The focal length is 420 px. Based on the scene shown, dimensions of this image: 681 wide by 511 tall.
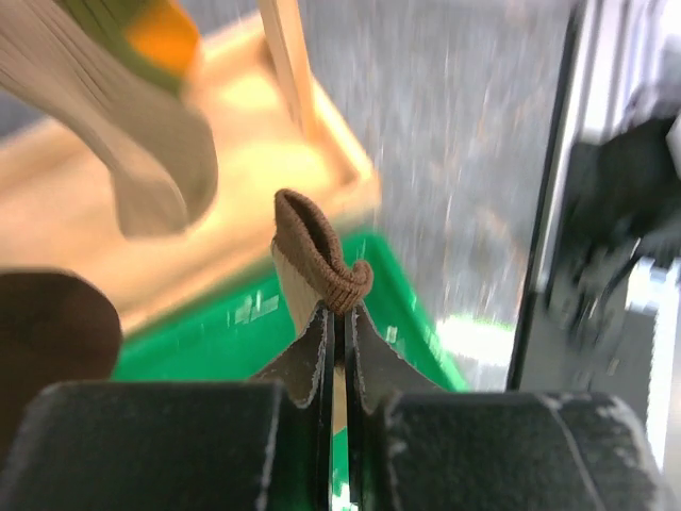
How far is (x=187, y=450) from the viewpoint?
31 mm

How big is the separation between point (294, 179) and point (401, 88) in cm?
16.3

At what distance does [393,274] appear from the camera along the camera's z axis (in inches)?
13.69

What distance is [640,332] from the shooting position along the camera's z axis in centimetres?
38.4

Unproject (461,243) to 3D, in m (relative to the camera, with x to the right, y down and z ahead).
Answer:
(0.115, -0.014, 0.417)

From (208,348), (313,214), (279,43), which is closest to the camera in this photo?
(313,214)

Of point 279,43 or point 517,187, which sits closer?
point 279,43

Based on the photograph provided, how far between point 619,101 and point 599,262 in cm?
19.6

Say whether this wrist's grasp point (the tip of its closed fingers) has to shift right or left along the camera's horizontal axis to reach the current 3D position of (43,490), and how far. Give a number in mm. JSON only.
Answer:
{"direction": "left", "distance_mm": 20}

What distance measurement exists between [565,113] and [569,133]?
1.01 inches

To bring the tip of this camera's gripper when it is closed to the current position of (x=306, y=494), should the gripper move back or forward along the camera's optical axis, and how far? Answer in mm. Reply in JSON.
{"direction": "back", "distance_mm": 89}

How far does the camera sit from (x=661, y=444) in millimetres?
358

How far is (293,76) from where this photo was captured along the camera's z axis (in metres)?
0.343

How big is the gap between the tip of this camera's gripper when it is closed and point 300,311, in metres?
0.018

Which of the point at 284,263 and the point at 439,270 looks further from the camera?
the point at 439,270

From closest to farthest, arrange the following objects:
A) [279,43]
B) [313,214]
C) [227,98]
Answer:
[313,214]
[279,43]
[227,98]

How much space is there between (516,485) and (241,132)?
0.470 m

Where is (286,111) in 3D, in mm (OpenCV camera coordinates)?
(-66, -162, 460)

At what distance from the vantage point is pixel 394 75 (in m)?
0.473

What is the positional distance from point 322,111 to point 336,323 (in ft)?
1.056

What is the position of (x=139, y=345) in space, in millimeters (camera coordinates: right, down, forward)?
(-170, 73, 341)

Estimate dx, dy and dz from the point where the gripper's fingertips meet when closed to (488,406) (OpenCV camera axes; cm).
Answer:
(1.3, -0.7, -11.7)

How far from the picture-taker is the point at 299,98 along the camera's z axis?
373 millimetres

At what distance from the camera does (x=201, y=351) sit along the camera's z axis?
394 millimetres

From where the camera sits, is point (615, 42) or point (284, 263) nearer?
point (284, 263)

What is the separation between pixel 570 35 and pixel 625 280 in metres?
0.296

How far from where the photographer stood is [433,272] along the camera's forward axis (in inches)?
16.13
